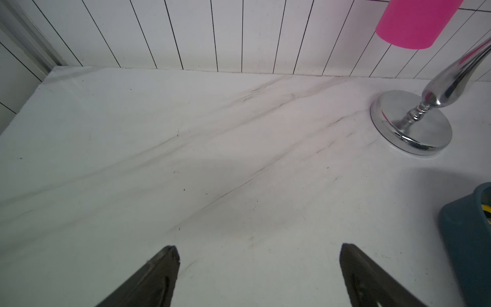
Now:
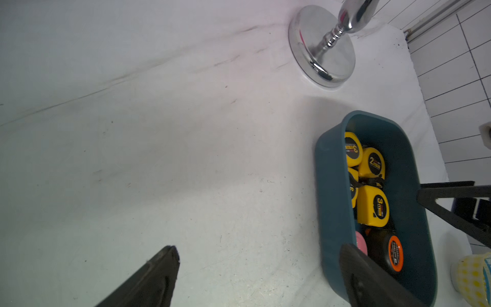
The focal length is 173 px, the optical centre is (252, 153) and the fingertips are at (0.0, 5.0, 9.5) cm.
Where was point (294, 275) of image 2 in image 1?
out of view
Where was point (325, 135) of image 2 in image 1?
[450, 207]
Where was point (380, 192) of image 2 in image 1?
out of view
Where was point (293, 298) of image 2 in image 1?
out of view
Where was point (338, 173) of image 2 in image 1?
[485, 253]
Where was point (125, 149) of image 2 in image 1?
[265, 221]
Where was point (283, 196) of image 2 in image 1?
[405, 276]
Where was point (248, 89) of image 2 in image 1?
[346, 167]
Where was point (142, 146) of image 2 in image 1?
[275, 219]
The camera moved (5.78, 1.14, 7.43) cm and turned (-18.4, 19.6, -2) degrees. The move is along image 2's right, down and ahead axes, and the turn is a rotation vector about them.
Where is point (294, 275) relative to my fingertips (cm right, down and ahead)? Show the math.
Same point in image 1: out of view, so can't triangulate
Depth by eye: about 21.9 cm
Right of the camera: about 5.3 cm
Down from the camera: about 14.4 cm
From the fingertips = (right, down, depth) - fingertips = (5.3, 14.4, 21.9) - (0.0, 5.0, 9.5) = (5.3, 9.4, 12.4) cm
Between the fingers? no
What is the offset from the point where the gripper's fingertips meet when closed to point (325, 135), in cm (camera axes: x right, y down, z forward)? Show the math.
Same point in image 1: (450, 207)
Lens distortion: small, but non-square pixels can throw off triangulation
Depth by eye: about 25.0 cm
Right of the camera = (x - centre x) * depth / focal length = (325 - 252) * 25.0 / 173 = 10.5 cm
Down from the camera = (y - centre y) * depth / focal length = (135 - 153) * 25.0 / 173 = -2.6 cm
From the fingertips = (right, down, depth) - fingertips = (10.5, -2.6, 25.0) - (0.0, 5.0, 9.5) = (10.5, -7.6, 15.5) cm
Between the fingers? no
